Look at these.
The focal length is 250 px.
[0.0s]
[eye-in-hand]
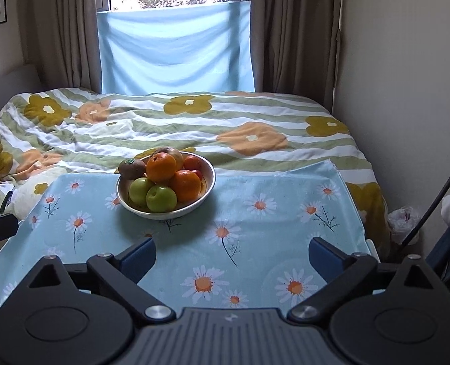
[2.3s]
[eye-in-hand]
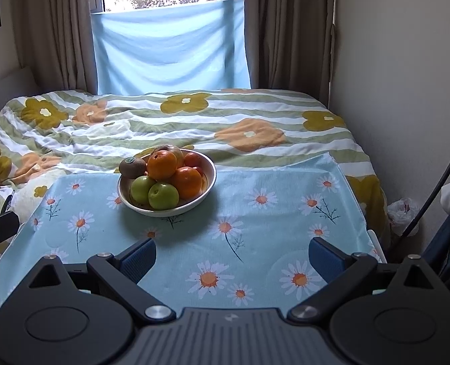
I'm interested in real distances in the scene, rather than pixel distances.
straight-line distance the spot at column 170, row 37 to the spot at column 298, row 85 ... 0.925 m
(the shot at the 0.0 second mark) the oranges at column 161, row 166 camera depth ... 0.425 m
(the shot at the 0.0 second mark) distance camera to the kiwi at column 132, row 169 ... 0.457 m
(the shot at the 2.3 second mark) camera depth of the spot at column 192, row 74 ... 1.616 m
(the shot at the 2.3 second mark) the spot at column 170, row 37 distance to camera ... 1.454 m
